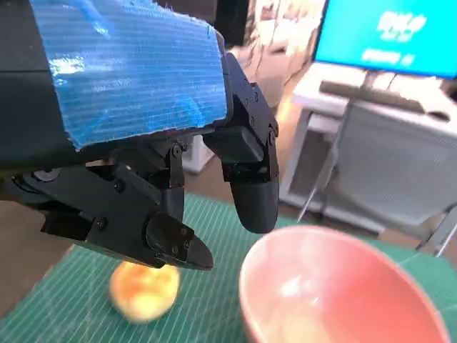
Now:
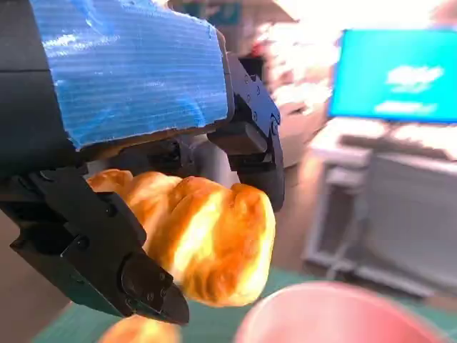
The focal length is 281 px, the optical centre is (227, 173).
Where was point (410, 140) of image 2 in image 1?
[387, 90]
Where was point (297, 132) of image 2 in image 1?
[278, 74]
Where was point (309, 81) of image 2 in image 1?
[292, 17]
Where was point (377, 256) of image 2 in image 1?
[344, 198]
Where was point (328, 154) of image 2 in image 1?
[307, 101]
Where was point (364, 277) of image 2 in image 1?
[331, 217]
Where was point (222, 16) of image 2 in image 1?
out of view
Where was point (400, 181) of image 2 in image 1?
[373, 131]
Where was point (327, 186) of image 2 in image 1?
[303, 132]
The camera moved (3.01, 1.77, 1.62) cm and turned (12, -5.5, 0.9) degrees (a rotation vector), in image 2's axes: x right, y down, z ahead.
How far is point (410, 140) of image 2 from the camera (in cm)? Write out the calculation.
In image 1: (387, 90)
Lens distortion: small
Corrected for the turn = (387, 90) rotated by (-12, 5.5, -0.9) degrees = (416, 145)
Disparity in x = 416 − 410 = 6 px, too small to triangulate
Depth ≈ 116.4 cm
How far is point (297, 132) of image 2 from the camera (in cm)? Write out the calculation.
In image 1: (278, 74)
Lens distortion: small
Corrected for the turn = (278, 74) rotated by (-12, 5.5, -0.9) degrees = (302, 134)
Disparity in x = 302 − 297 = 5 px, too small to triangulate
Depth ≈ 273.8 cm
